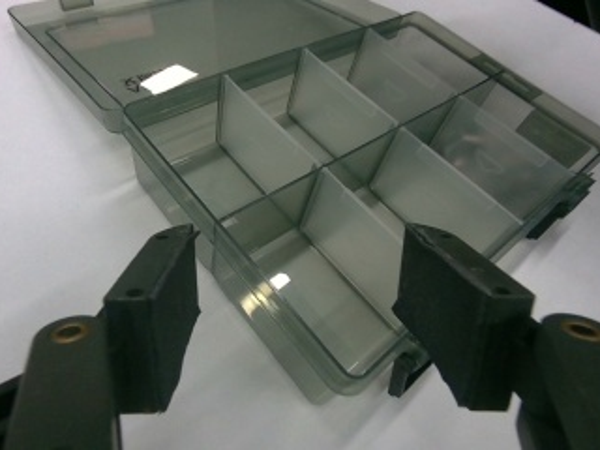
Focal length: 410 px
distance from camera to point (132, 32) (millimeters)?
The depth is 248 millimeters.
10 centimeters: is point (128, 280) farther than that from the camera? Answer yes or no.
no
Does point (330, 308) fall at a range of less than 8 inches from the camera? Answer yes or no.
yes
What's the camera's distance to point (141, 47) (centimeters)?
Maybe 24.2 centimeters.
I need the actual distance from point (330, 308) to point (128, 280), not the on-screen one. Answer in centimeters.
It's about 10.7 centimeters.
